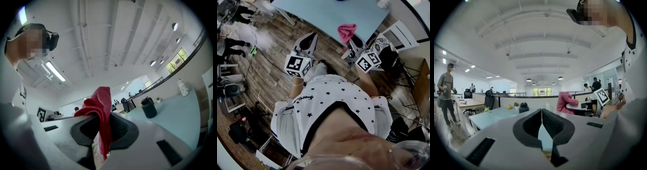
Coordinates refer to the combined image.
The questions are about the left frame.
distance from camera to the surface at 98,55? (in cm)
241.7 cm

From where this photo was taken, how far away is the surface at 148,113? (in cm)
38.7 cm

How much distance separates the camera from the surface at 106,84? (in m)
3.250 m

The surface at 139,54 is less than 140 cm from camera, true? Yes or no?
no

